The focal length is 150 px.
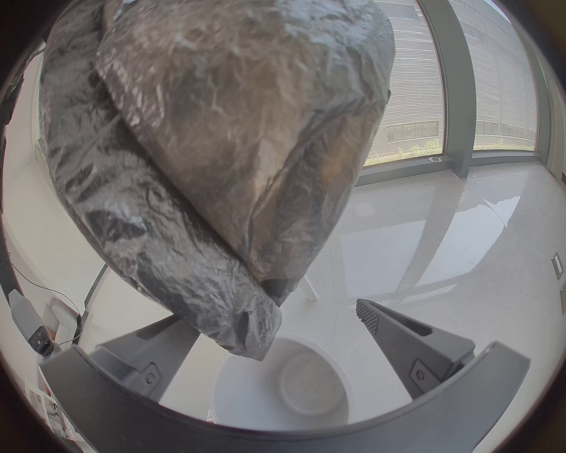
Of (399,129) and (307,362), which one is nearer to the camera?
(307,362)

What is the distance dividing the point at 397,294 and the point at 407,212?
13.86 inches

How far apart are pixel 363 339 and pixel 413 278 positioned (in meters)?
0.233

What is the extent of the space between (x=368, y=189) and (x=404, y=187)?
184 millimetres

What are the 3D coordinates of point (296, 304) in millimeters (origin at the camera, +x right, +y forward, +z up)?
(43, 459, -253)

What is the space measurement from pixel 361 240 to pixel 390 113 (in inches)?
24.79

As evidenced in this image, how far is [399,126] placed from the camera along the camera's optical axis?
554 millimetres

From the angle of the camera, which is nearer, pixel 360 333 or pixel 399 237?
pixel 360 333

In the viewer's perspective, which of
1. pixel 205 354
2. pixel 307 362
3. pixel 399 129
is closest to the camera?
pixel 307 362

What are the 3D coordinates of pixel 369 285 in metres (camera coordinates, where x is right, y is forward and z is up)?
(0.265, 0.410, -0.181)

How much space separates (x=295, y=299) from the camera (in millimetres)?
472

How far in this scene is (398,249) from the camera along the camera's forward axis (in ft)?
1.439

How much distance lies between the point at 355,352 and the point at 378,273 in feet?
0.802

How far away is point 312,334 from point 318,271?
0.693ft

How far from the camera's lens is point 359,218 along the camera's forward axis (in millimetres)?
603

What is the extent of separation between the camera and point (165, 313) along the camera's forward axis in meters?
0.625

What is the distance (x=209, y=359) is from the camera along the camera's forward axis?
400mm

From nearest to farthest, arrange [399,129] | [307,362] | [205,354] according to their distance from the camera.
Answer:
[307,362], [205,354], [399,129]

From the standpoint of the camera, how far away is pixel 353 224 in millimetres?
599

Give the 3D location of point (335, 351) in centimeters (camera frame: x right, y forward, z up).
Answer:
(14.2, 32.2, -33.1)

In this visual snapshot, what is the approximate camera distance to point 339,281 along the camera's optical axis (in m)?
0.460

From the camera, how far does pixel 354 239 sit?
1.793 feet
